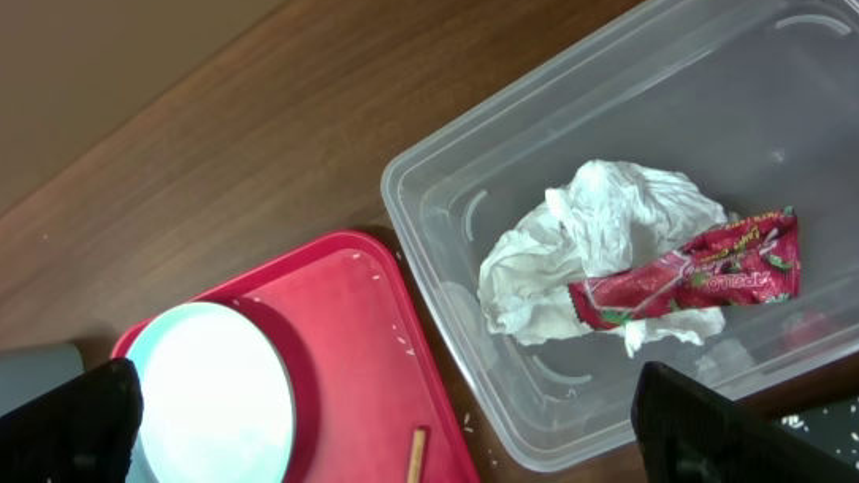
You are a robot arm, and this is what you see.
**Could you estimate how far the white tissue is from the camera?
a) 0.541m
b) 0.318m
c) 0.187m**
b) 0.318m

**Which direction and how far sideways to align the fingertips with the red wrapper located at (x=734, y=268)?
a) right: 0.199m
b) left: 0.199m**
a) right: 0.199m

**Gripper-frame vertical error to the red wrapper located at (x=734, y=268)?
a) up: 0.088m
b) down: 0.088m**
b) down: 0.088m

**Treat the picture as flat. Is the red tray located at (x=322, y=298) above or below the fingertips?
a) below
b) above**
b) above

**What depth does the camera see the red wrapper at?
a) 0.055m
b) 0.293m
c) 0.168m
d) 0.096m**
b) 0.293m

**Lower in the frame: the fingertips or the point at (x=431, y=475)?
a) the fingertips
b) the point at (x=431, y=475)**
b) the point at (x=431, y=475)

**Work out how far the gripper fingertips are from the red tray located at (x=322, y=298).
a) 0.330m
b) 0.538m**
a) 0.330m

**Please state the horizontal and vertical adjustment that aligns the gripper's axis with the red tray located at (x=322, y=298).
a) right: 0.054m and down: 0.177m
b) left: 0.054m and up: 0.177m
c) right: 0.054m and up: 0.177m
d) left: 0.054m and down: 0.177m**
d) left: 0.054m and down: 0.177m

